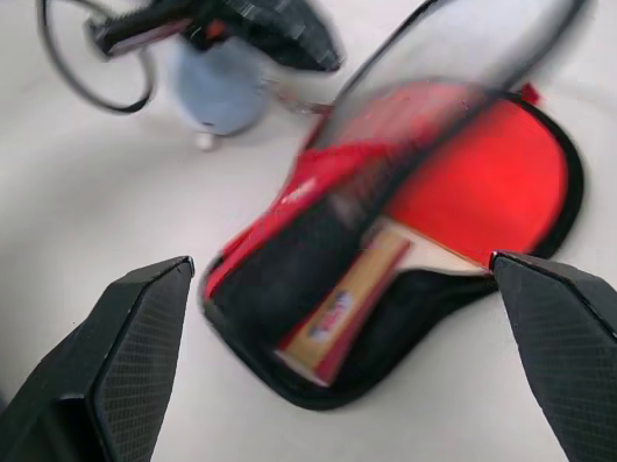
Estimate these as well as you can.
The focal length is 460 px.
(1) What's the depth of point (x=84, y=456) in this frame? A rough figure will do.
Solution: 6cm
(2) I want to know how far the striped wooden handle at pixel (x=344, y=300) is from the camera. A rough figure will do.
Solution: 28cm
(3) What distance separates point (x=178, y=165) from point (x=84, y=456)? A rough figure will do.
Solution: 29cm
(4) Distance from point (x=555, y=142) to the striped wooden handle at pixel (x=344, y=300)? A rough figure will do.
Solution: 20cm
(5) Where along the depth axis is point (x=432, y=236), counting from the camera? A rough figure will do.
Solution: 30cm
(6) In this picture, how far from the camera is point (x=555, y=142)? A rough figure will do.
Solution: 34cm
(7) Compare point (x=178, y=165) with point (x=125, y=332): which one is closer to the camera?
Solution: Point (x=125, y=332)
